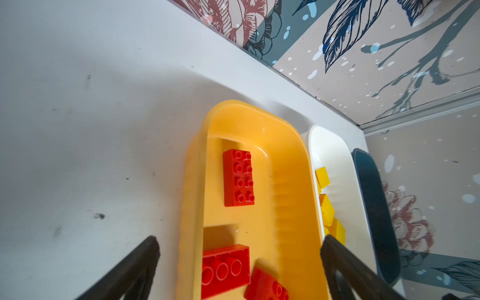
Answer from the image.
**Question:** The yellow brick located at (327, 208): still ahead of the fingertips after they advance 0.1 m in the direction they face? Reply YES or NO.
**Answer:** YES

**Question:** The yellow brick located at (327, 208) sideways from the fingers: how far (metres)?
**Answer:** Right 0.150 m

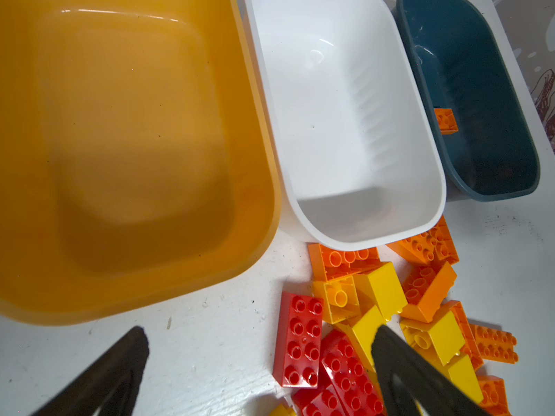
**Question:** The yellow brick located at (378, 285): still ahead of the fingertips after they advance 0.18 m in the direction they face? Reply YES or NO.
**Answer:** NO

**Question:** The yellow brick located at (378, 285) sideways from the fingers: how far (metres)?
**Answer:** Right 0.107 m

